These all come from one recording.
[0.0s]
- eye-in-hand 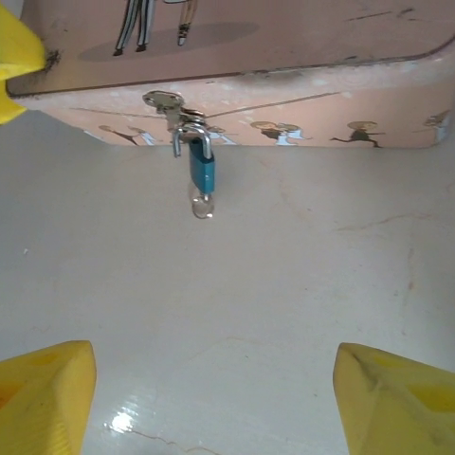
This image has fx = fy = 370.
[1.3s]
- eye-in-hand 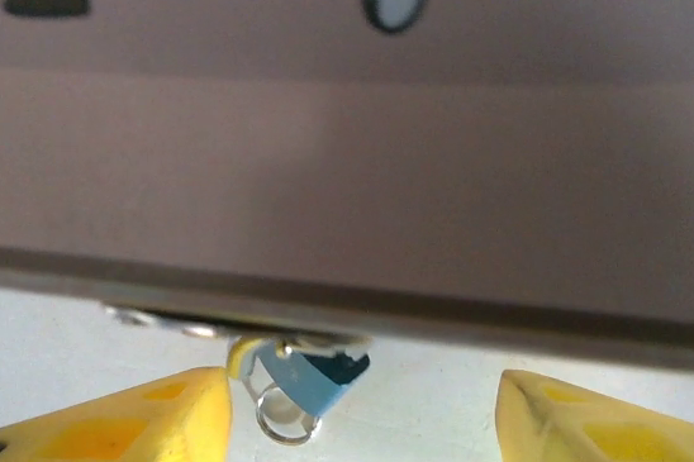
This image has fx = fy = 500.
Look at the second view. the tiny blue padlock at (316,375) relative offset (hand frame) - left 0.8 cm; up 1.1 cm; back 0.6 cm
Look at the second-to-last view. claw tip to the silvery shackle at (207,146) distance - 13.7 cm
